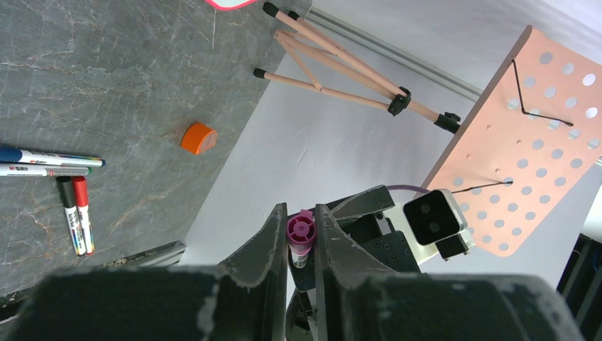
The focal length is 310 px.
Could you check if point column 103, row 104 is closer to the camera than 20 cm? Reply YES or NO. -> NO
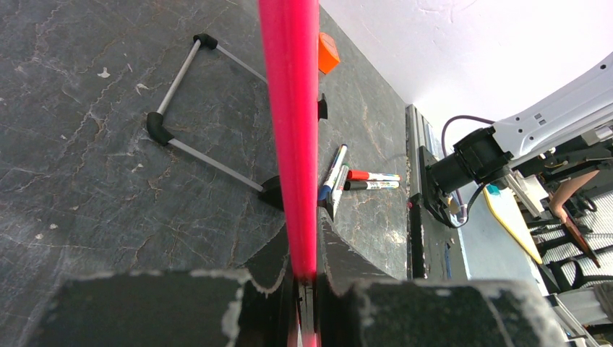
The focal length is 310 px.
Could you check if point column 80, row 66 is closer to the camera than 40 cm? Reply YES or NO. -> YES
